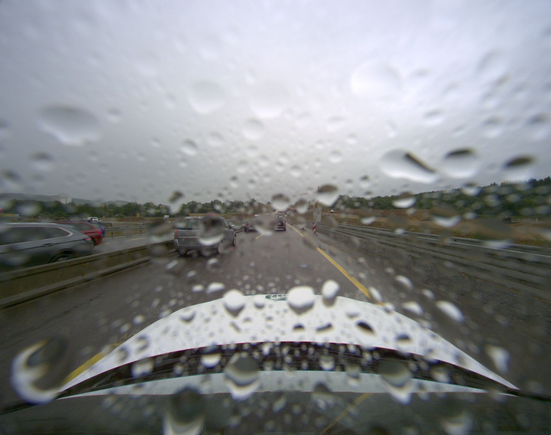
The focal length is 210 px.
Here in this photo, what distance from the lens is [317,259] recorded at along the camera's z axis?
17694mm

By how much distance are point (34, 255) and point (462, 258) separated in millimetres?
9506

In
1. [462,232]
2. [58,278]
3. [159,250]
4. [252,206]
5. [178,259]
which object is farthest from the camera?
[252,206]

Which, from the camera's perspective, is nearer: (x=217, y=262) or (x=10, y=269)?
(x=10, y=269)

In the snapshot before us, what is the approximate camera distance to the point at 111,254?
19.1 feet

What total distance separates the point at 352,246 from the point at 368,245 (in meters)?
1.24

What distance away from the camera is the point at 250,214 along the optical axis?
74.3ft

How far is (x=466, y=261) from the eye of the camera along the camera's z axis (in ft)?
14.0

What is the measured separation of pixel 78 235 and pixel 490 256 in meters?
8.90

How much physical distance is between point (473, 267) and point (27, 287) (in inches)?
341

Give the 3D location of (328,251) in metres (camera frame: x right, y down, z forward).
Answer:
(4.17, 2.98, 17.60)

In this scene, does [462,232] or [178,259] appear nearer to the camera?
[178,259]

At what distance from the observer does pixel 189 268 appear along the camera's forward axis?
718 centimetres

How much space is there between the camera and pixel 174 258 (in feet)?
24.7

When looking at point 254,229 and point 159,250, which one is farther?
point 254,229

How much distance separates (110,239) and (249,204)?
57.2ft

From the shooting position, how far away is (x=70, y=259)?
5.45 m

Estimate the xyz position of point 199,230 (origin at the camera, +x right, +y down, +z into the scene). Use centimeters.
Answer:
(-289, 51, 751)

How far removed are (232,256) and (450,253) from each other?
6.74 m

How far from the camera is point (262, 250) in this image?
31.0 ft

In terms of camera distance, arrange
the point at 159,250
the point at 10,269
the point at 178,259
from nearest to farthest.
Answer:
the point at 10,269 → the point at 178,259 → the point at 159,250

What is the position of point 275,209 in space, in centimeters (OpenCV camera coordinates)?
(-42, -80, 2429)

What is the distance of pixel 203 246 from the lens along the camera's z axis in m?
7.44
